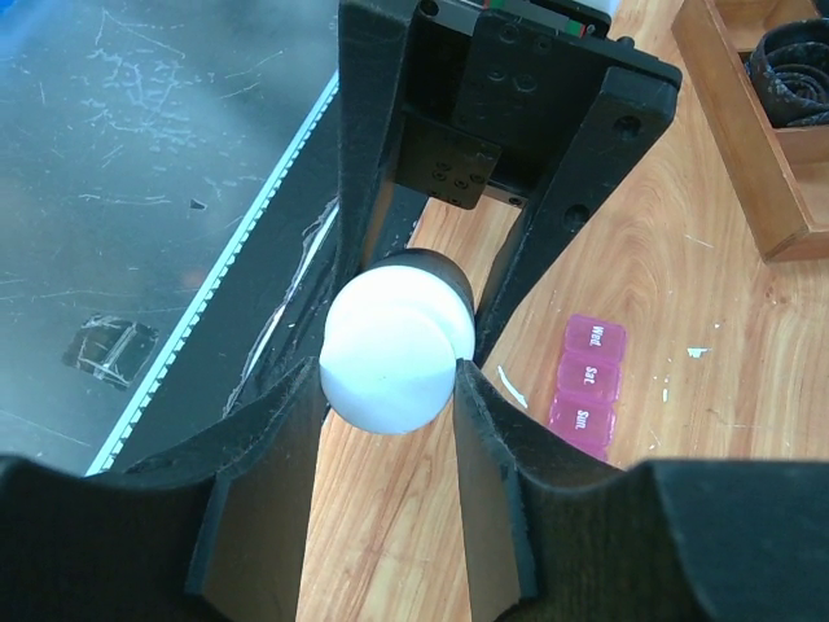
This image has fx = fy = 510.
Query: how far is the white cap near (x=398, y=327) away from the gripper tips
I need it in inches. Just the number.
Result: 0.8
